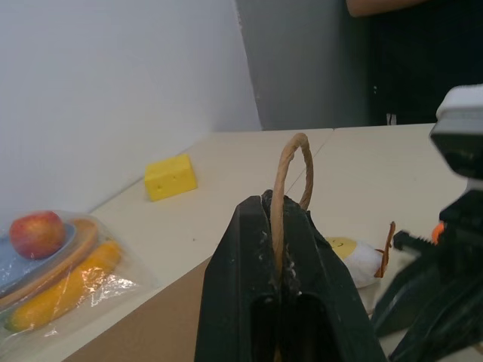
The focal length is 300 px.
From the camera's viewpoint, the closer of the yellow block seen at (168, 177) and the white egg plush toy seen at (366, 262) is the white egg plush toy.
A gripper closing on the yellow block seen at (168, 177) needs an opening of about 10 centimeters.
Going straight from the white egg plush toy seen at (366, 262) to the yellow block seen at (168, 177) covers 42 centimeters.
